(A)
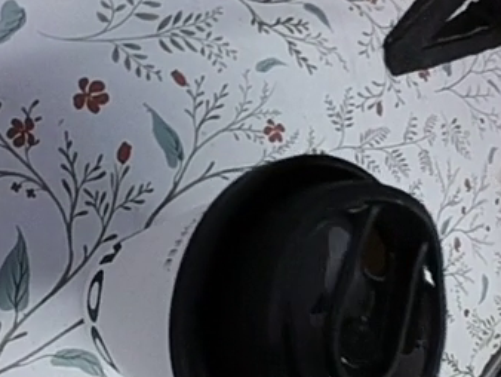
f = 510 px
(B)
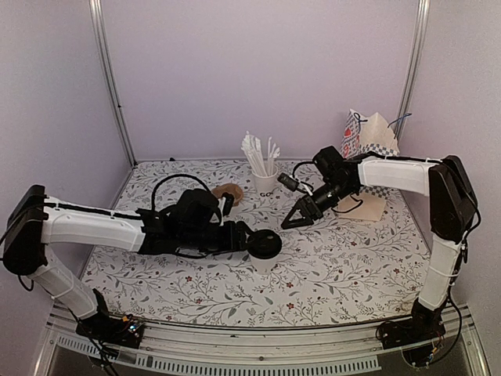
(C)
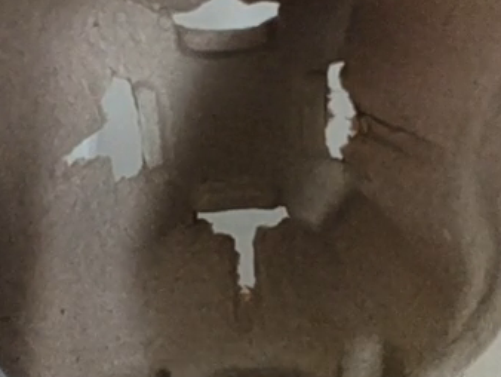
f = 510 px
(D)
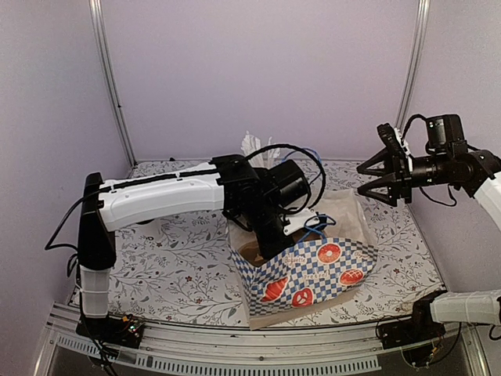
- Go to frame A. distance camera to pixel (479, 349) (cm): 38.2
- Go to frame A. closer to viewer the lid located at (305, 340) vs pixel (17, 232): lid located at (305, 340)
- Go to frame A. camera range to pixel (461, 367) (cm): 36.2
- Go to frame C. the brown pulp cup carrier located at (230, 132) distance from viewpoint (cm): 11.4
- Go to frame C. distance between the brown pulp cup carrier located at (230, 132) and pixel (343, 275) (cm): 4.0
